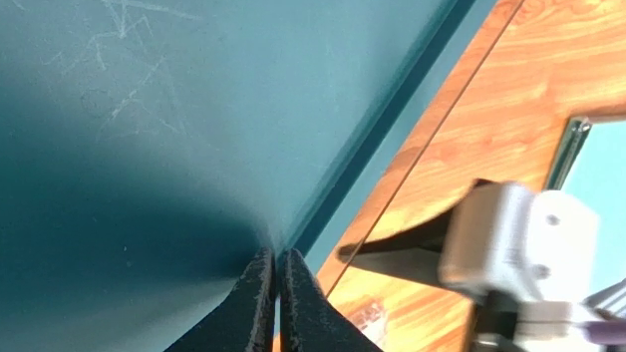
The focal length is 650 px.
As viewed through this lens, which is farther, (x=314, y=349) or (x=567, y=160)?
(x=567, y=160)

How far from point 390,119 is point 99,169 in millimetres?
73

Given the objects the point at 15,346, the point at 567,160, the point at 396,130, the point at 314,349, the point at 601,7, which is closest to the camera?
the point at 314,349

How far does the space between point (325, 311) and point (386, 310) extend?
0.415 m

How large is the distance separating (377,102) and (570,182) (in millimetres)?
505

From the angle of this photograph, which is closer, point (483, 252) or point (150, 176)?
point (150, 176)

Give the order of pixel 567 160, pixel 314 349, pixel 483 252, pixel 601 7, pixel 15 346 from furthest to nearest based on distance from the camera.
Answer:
pixel 567 160
pixel 601 7
pixel 483 252
pixel 15 346
pixel 314 349

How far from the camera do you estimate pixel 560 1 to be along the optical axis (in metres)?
0.503

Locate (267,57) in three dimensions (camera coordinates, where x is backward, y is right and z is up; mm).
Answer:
(-128, -9, 23)

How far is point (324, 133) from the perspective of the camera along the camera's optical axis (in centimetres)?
14.8

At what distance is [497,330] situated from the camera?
0.258 metres

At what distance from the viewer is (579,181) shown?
0.623 m

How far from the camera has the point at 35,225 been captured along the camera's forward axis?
109mm

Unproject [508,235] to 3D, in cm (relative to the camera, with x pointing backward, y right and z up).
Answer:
(-22.7, 6.7, -2.1)

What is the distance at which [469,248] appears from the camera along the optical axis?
234 mm

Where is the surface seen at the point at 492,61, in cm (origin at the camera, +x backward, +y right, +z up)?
(-47.3, 12.8, 8.2)

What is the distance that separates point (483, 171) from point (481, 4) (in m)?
0.377

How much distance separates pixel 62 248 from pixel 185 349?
0.039 m

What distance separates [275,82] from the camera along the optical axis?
0.434 ft

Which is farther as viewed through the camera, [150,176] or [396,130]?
[396,130]

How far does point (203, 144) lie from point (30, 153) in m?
0.034

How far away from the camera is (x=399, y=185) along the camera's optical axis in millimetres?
456

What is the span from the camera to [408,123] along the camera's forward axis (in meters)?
0.161
